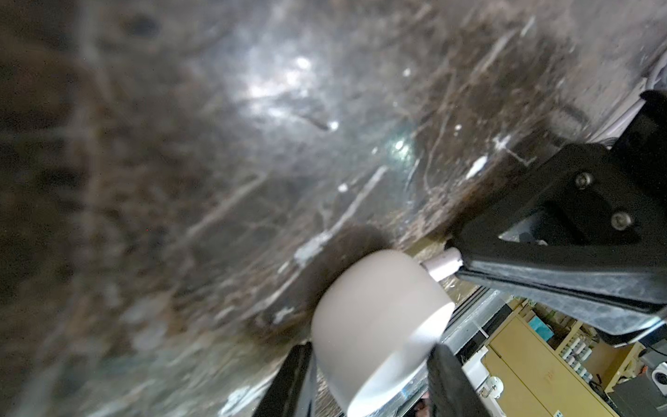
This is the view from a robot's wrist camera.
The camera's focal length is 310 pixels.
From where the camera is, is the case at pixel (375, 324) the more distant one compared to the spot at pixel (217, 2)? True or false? true
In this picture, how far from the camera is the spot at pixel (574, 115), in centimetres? 13.2
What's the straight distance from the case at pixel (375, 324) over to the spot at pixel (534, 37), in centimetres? 7.7
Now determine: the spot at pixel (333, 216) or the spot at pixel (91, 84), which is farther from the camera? spot at pixel (333, 216)
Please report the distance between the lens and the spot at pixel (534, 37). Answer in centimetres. 7.0
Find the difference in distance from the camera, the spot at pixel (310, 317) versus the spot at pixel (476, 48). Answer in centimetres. 3.7
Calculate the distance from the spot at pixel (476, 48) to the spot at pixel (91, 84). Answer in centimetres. 6.3
